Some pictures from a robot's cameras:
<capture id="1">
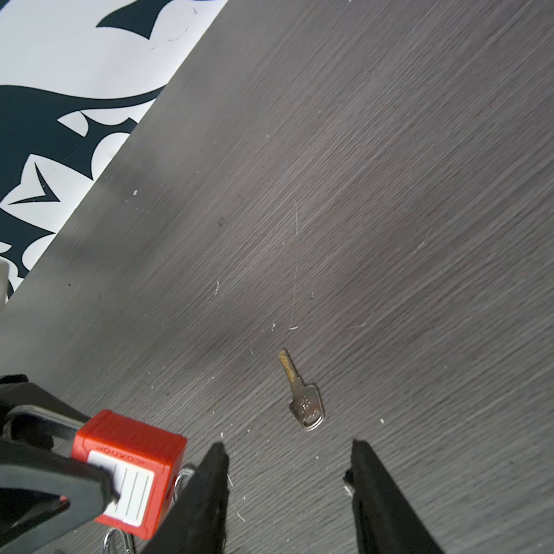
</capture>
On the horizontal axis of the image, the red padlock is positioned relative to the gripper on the left.
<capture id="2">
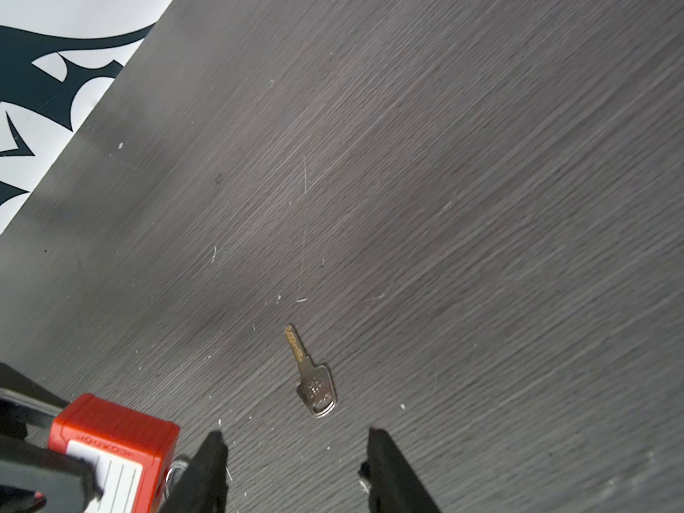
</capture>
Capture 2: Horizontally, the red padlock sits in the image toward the left.
